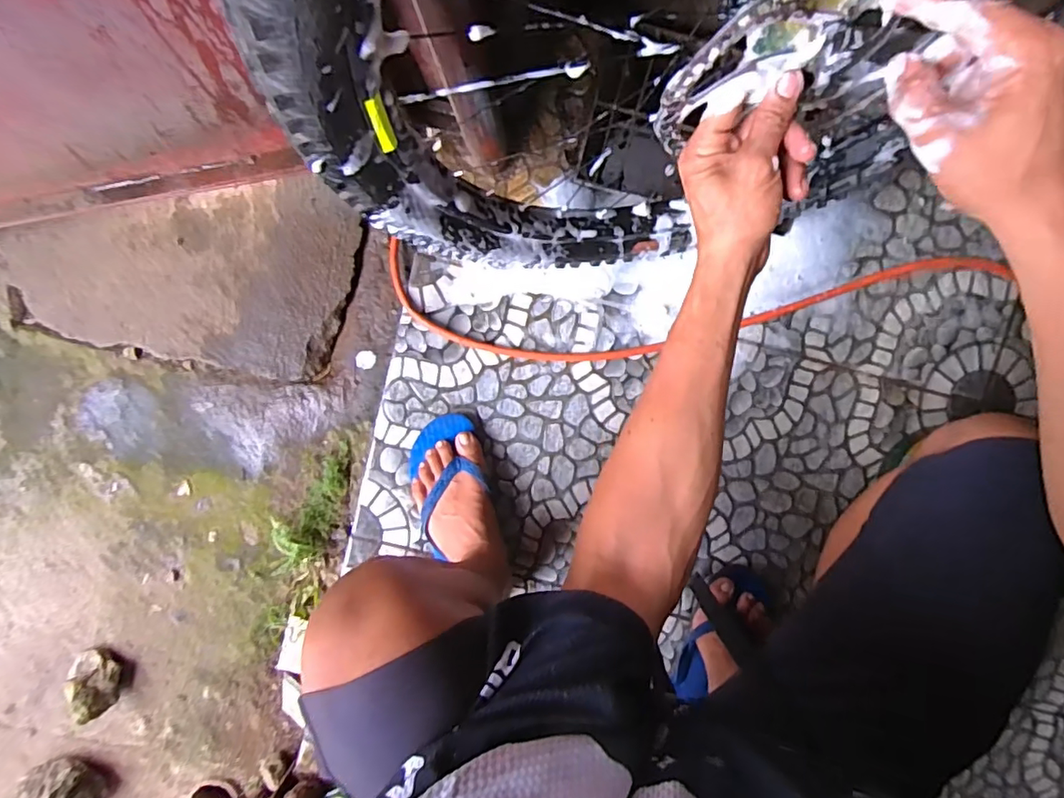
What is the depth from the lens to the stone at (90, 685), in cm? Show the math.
Edges: (92, 647), (92, 720)
True span parallel to the image plane ≈ 10.5 cm
Apparent span = 720 − 647 = 73 px
Focal length ≈ 550 px
Distance = focal length × true span / apparent span = 550 × 10.5 / 73 = 79.1 cm
